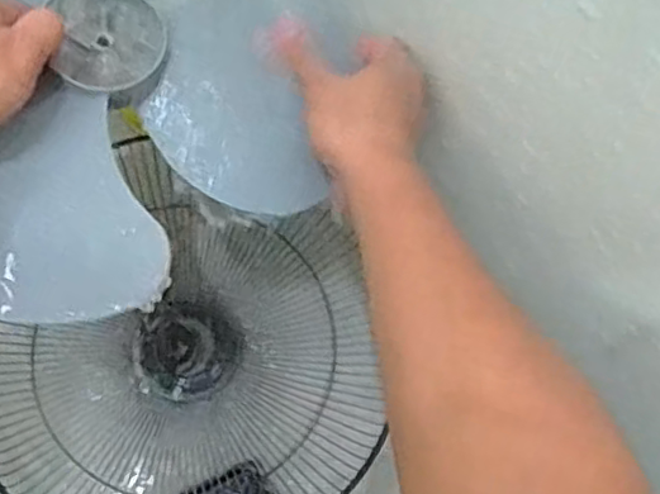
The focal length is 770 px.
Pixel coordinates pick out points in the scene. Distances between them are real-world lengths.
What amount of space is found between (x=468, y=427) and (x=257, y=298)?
457 millimetres

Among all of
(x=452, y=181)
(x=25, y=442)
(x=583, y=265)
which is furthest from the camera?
(x=25, y=442)

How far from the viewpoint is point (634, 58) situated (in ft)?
1.146

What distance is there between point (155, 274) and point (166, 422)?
33.1 cm

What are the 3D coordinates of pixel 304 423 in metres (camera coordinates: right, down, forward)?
(-0.024, 0.165, 0.716)

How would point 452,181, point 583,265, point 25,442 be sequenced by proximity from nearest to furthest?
1. point 583,265
2. point 452,181
3. point 25,442

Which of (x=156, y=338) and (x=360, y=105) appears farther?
(x=156, y=338)

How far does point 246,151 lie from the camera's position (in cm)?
50.9

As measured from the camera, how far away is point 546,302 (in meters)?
0.520

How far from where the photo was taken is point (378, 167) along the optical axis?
17.69 inches

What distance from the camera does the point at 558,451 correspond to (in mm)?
305

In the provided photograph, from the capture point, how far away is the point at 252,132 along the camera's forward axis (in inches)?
20.23

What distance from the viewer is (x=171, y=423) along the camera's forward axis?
0.711m

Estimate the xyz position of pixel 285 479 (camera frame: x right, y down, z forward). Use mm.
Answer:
(-40, 213, 697)

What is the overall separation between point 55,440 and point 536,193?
484mm

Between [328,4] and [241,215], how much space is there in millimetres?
160

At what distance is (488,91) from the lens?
0.470 metres

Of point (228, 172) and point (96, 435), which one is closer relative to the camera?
point (228, 172)

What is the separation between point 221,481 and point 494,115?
0.418 meters

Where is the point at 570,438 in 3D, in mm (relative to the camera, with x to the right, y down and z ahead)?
(94, 76, 309)

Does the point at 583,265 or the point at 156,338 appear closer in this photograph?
the point at 583,265

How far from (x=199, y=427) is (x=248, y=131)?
0.325 m

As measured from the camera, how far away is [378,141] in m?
0.458
